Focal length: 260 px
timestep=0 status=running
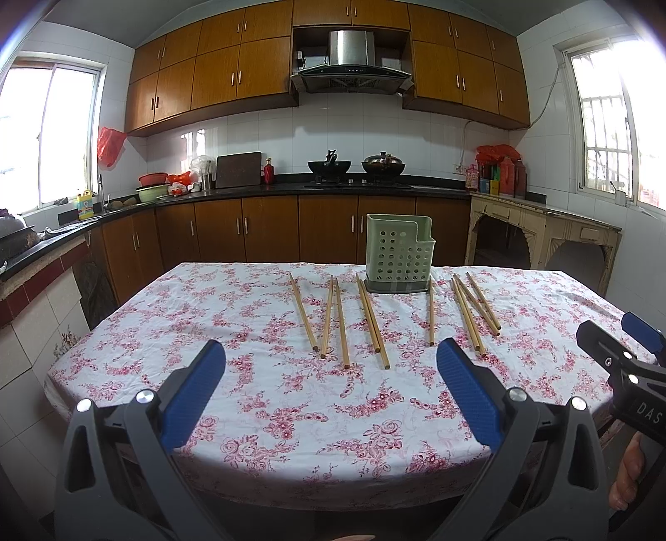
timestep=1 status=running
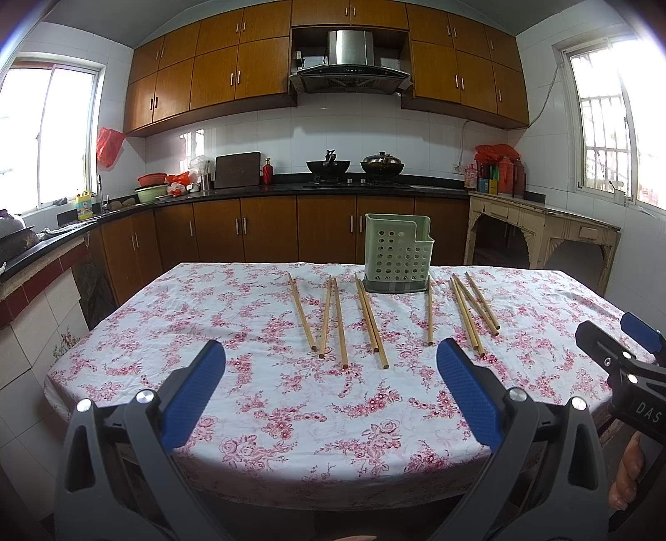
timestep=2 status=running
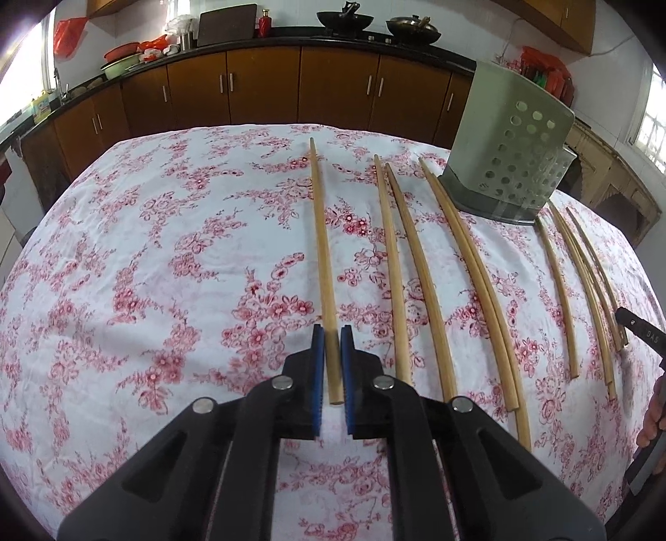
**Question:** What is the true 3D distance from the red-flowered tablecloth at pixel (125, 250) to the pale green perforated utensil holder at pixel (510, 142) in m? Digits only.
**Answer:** 0.32

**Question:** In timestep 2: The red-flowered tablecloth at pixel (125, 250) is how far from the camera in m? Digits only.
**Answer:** 0.15

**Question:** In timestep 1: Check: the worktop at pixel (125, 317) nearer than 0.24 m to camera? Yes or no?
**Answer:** no

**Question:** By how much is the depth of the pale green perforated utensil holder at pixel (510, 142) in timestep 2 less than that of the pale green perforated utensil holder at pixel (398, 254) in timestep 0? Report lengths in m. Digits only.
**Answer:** 0.31

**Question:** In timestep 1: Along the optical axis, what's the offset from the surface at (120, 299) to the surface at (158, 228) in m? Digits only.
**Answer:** 0.40

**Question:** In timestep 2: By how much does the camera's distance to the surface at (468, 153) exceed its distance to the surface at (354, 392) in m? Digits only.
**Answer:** 0.11

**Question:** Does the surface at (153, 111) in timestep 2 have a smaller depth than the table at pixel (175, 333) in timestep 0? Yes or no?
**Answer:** no

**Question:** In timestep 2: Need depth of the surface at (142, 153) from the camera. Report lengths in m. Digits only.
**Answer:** 0.25

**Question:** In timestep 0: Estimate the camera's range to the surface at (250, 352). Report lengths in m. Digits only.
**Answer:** 0.32

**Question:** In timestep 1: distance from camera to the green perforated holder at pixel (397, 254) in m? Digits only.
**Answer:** 0.46

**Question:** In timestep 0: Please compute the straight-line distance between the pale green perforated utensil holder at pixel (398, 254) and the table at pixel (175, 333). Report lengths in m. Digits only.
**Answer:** 0.41

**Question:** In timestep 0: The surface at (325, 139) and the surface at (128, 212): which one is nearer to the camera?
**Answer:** surface at (128, 212)

